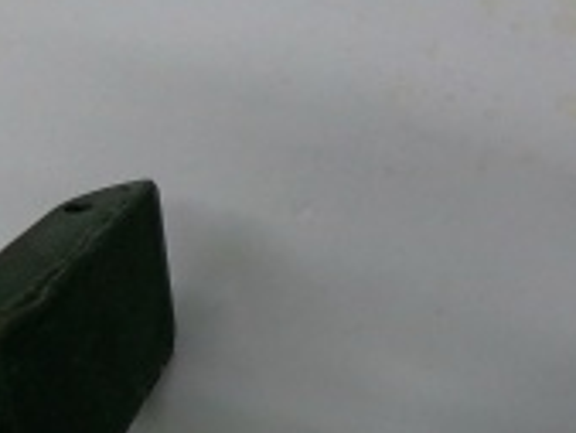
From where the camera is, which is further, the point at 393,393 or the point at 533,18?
the point at 533,18

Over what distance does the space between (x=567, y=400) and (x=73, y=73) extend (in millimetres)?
93

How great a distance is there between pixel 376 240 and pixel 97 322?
48mm

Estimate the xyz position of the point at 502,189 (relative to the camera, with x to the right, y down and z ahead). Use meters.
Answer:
(0.033, -0.004, 0.110)

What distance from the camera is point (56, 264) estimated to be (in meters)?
0.069

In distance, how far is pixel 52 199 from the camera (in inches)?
4.72

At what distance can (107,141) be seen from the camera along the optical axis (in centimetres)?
12.3

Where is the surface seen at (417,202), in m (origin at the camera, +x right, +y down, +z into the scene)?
(0.020, -0.002, 0.111)

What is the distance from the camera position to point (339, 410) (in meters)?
0.100

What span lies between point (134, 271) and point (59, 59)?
0.064 m

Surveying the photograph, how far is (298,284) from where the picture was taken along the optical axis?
108 mm

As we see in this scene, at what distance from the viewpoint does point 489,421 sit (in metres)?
0.096

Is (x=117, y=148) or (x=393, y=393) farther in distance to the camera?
(x=117, y=148)

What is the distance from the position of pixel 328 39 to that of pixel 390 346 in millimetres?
54

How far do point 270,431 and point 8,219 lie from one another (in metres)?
0.052

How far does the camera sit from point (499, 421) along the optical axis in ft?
0.315

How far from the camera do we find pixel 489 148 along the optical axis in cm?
11.3

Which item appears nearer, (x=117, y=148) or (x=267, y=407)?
(x=267, y=407)

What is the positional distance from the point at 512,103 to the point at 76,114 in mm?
70

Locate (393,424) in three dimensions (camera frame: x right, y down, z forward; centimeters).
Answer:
(1.4, 2.8, 9.8)

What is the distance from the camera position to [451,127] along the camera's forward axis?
0.116 meters

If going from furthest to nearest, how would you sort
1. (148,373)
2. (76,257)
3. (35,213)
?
(35,213), (148,373), (76,257)

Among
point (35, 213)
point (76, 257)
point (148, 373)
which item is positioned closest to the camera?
point (76, 257)
